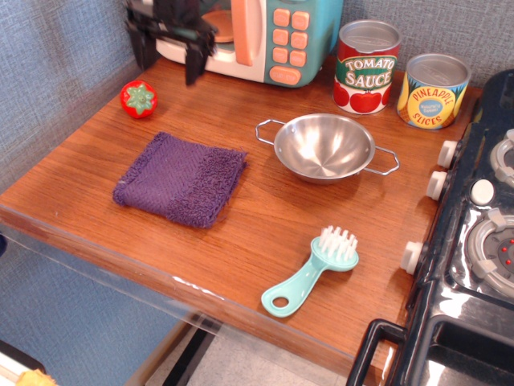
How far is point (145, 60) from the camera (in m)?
0.511
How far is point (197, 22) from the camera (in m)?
0.472
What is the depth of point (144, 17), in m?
0.489
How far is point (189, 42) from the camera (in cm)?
47.9
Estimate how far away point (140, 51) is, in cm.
49.7
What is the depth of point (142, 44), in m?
0.494
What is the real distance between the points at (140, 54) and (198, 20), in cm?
7.3
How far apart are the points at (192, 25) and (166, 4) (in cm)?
3.0
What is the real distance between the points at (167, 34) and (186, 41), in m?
0.023
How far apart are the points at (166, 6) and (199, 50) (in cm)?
4.9
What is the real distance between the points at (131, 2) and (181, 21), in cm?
6.0
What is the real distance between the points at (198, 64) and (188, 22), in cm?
4.1
